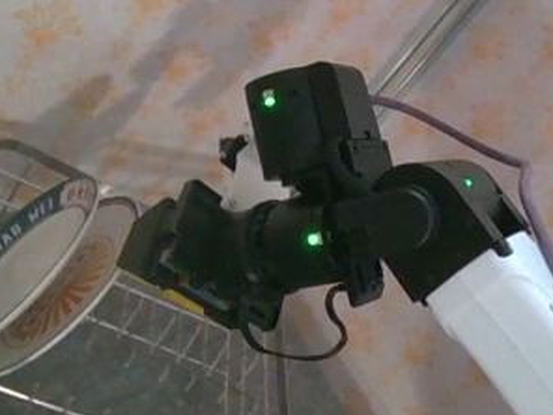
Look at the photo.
Query: How far away does the point at 107,389 sit from the point where this was shot?
(A) 151.1 cm
(B) 47.1 cm
(C) 69.5 cm
(D) 102.5 cm
Result: C
Query: how far between the point at 484,384 and the point at 512,258
(A) 50.5 cm
(B) 36.0 cm
Result: A
Query: Camera distance of the point at 58,333?
(A) 54.5 cm
(B) 27.2 cm
Result: A
Query: Need the closer of the point at 512,258 and the point at 484,384 to the camera.
(A) the point at 484,384
(B) the point at 512,258
Result: B
Query: How much distance lies between the point at 107,389 and the point at 58,333, point to point?
(A) 16.9 cm
(B) 25.3 cm
Result: A
Query: Find the difference in distance from the camera, the point at 292,384 versus the point at 23,55.
(A) 19.4 cm
(B) 38.1 cm
(C) 9.8 cm
(D) 5.0 cm
Result: A
Query: what is distance of the point at 184,210 to the camera
(A) 76.3 cm
(B) 47.5 cm
Result: B
